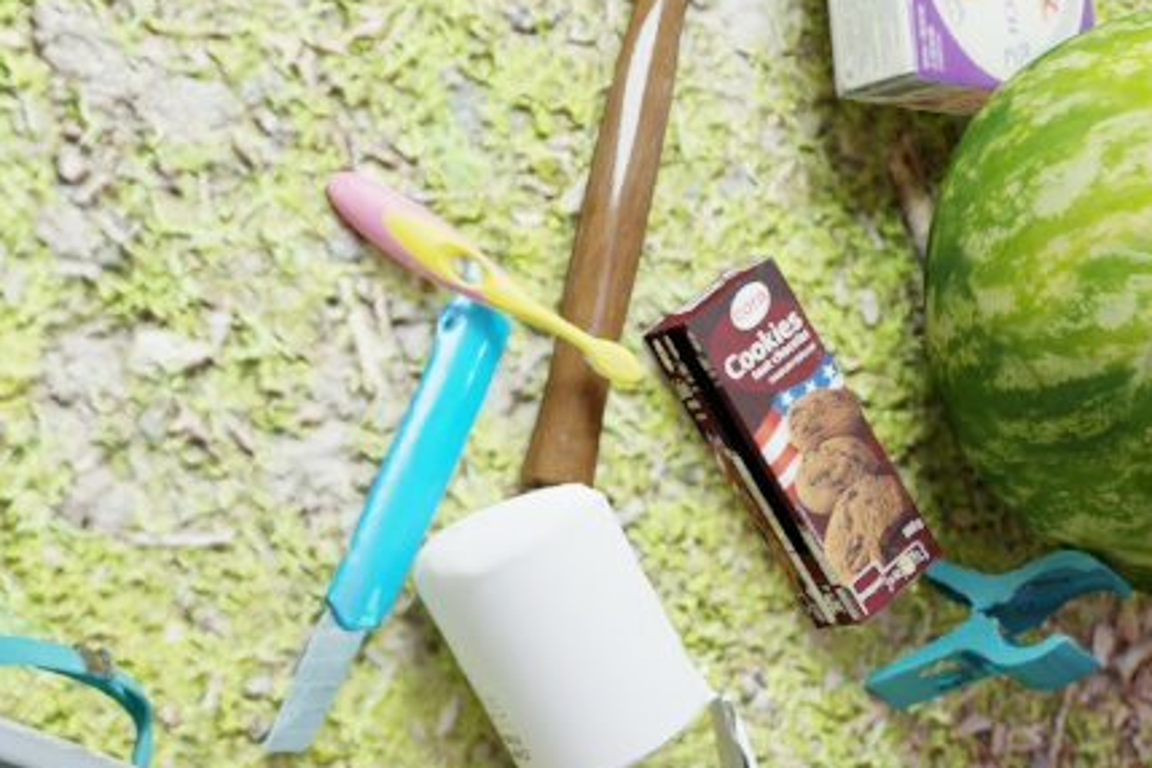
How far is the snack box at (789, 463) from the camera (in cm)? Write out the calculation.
Edge pixels: (702, 292), (892, 599)
Physical size parallel to the image plane ≈ 14.4 cm
Apparent size = √((892 - 702)² + (599 - 292)²) = 361 px
Focal length ≈ 2460 px
Distance = focal length · physical size / apparent size = 2460 · 14.4 / 361 = 98.1 cm
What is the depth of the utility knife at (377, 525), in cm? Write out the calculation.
Edge pixels: (485, 303), (297, 751)
Physical size parallel to the image plane ≈ 17.7 cm
Apparent size = √((485 - 297)² + (751 - 303)²) = 486 px
Distance = focal length · physical size / apparent size = 2460 · 17.7 / 486 = 89.6 cm
